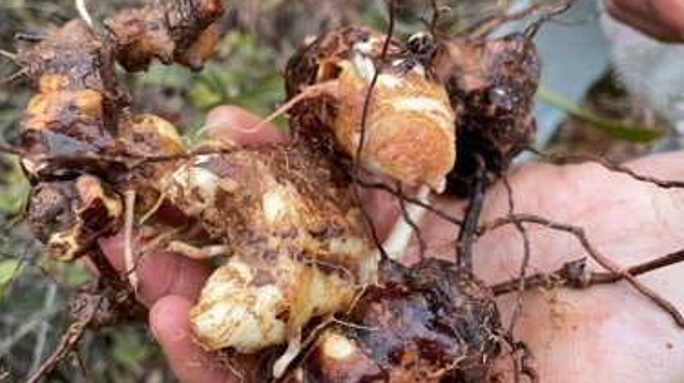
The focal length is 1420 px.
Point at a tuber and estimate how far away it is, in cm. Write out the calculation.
Location: (373, 104)
Endpoints: (300, 51), (453, 161)
Apparent size = √((453 − 300)² + (161 − 51)²) = 188 px
Real size ≈ 4.6 cm
Distance from the camera = focal length × real size ÷ apparent size = 1420 × 4.6 ÷ 188 = 34.7 cm
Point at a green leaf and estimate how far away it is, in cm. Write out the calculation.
Location: (601, 121)
Endpoints: (538, 95), (653, 139)
Apparent size = √((653 − 538)² + (139 − 95)²) = 123 px
Real size ≈ 3.8 cm
Distance from the camera = focal length × real size ÷ apparent size = 1420 × 3.8 ÷ 123 = 43.9 cm
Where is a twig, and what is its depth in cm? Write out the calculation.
Location: (471, 214)
Endpoints: (460, 265), (482, 157)
Apparent size = √((482 − 460)² + (265 − 157)²) = 110 px
Real size ≈ 2.8 cm
Distance from the camera = focal length × real size ÷ apparent size = 1420 × 2.8 ÷ 110 = 36.1 cm
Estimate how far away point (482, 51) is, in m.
0.381
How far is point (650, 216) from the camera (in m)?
0.377
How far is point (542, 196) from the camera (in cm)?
39.9
